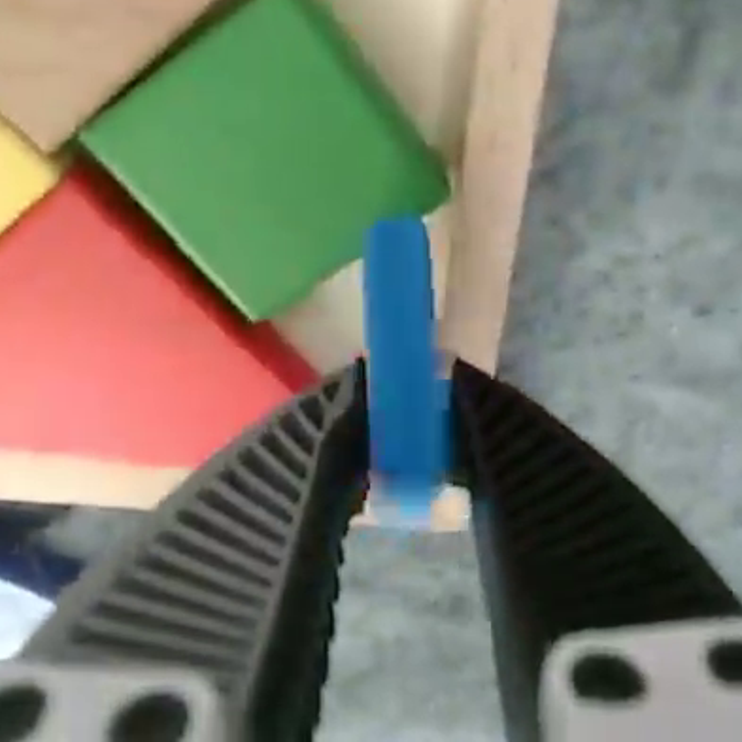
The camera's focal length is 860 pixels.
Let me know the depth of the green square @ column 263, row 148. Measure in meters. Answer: 0.109 m
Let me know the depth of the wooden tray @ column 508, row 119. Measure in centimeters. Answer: 11.1 cm
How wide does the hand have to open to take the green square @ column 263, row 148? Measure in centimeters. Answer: 3.4 cm
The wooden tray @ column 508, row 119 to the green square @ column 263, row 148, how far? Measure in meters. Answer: 0.032 m
